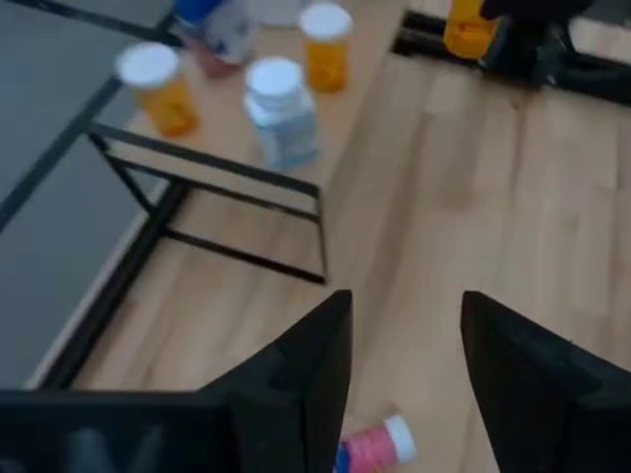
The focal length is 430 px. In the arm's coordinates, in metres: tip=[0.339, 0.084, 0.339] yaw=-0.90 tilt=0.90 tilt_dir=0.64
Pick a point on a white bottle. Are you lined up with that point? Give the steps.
White bottle: at (276, 100)
Spot straight below the gripper: (374, 445)
Offset right in the picture ≈ -0.078 m
Offset up in the picture ≈ 0.206 m
Picture right, in the arm's axes = (cos(yaw), sin(yaw)) = (cos(-0.90), sin(-0.90)) = (0.622, -0.783)
Picture up, in the arm's axes = (-sin(yaw), cos(yaw)) = (0.783, 0.622)
Move = offset right × picture right + offset up × picture up = -0.078 × (0.622, -0.783) + 0.206 × (0.783, 0.622) = (0.113, 0.189) m
Target = tip + move = (0.339, 0.084) + (0.113, 0.189) = (0.452, 0.273) m
Length of the move = √(0.113² + 0.189²) = 0.220 m
Lined up (within 0.02 m)? 0.220 ≥ 0.02, so no
